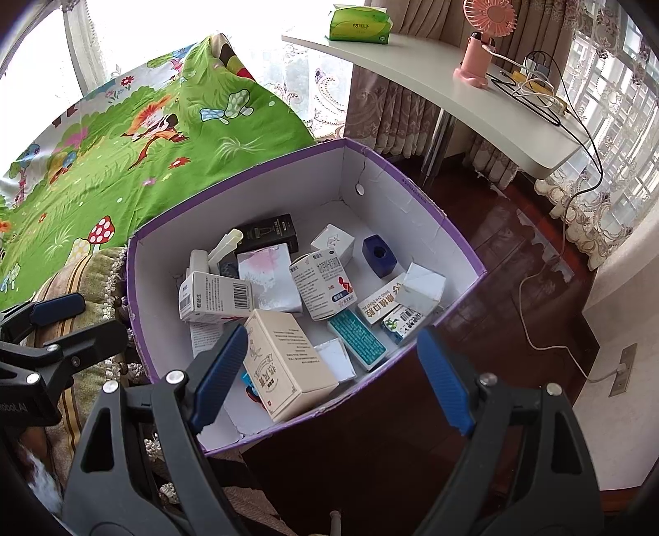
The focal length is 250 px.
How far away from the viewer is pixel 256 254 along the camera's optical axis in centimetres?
30.0

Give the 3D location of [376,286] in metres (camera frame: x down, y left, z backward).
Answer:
(0.039, -0.056, -0.324)

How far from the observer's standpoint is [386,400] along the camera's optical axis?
73.6 centimetres

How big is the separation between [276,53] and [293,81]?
128mm

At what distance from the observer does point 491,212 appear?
1.218 meters

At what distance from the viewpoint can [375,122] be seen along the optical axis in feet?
3.117

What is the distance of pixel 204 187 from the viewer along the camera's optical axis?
0.260 m

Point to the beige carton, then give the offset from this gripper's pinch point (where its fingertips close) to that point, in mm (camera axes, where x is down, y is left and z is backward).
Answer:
(287, 362), offset (52, 39, -67)

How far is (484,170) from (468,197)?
19.2 cm

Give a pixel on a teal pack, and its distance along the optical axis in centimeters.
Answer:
(358, 338), 26.0 centimeters

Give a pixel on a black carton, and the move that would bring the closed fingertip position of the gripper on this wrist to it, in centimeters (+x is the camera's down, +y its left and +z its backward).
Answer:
(271, 231), offset (-6.9, 8.0, -18.7)

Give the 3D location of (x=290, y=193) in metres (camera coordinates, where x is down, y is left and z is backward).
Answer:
(-0.086, 0.058, -0.333)

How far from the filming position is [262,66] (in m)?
0.611

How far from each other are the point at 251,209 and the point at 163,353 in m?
0.206

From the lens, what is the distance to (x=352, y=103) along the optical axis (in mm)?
852

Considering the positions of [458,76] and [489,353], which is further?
[489,353]

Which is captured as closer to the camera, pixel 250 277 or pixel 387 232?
pixel 250 277

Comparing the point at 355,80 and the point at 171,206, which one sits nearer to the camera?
the point at 171,206

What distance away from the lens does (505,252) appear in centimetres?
106.6

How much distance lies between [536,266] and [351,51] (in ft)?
4.291
